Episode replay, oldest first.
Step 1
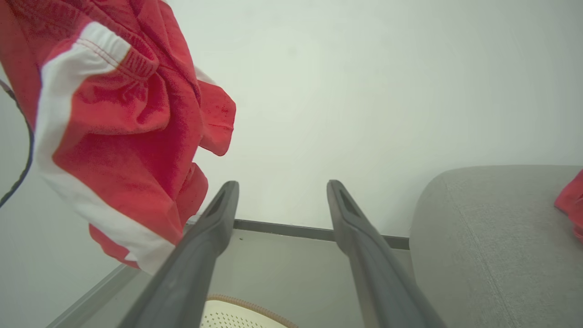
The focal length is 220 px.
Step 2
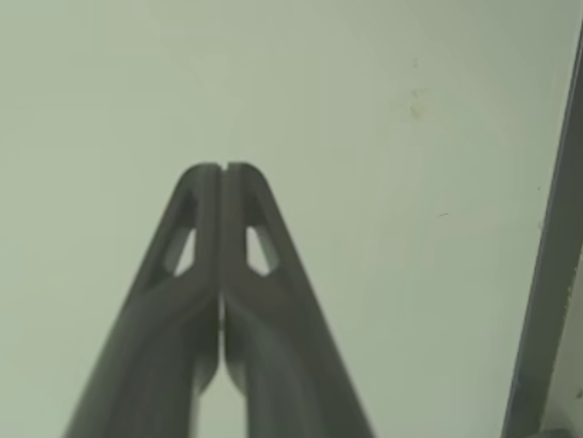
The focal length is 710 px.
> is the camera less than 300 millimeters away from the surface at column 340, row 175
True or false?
false
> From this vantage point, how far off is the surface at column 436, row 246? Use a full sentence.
Relative to the camera, the surface at column 436, row 246 sits at a depth of 795 millimeters.
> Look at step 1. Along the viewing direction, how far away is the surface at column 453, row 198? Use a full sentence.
The distance between the lens and the surface at column 453, row 198 is 422 millimeters.
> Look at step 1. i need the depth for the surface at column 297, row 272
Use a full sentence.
In camera coordinates, the surface at column 297, row 272 has a depth of 755 millimeters.
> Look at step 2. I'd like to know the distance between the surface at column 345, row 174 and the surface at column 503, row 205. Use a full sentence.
The surface at column 345, row 174 and the surface at column 503, row 205 sit about 195 millimeters from each other.
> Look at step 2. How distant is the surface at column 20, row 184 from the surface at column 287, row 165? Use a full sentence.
The surface at column 287, row 165 and the surface at column 20, row 184 sit about 252 millimeters from each other.
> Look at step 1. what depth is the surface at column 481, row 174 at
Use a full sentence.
Seen from the camera, the surface at column 481, row 174 lies at a depth of 446 millimeters.
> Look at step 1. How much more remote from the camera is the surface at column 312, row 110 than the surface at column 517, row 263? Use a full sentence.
The front-to-back separation from the surface at column 517, row 263 back to the surface at column 312, row 110 is 357 millimeters.
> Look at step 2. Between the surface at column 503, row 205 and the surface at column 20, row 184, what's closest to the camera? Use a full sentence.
Between the surface at column 503, row 205 and the surface at column 20, row 184, the lens is nearest to the surface at column 20, row 184.
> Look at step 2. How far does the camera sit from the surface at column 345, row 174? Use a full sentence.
The surface at column 345, row 174 has a depth from the camera of 715 millimeters.
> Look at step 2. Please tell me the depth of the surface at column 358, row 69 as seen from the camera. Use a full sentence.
The distance from the camera to the surface at column 358, row 69 is 657 millimeters.
